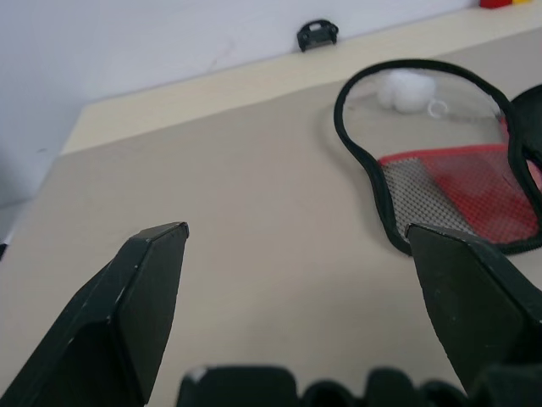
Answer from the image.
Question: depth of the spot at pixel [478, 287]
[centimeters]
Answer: 7.0 centimeters

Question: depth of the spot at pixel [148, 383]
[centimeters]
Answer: 6.9 centimeters

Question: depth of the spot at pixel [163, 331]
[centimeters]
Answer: 7.8 centimeters

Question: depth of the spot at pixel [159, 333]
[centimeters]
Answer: 7.5 centimeters

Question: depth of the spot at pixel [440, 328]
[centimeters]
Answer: 8.2 centimeters

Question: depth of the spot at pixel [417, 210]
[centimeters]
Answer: 22.7 centimeters

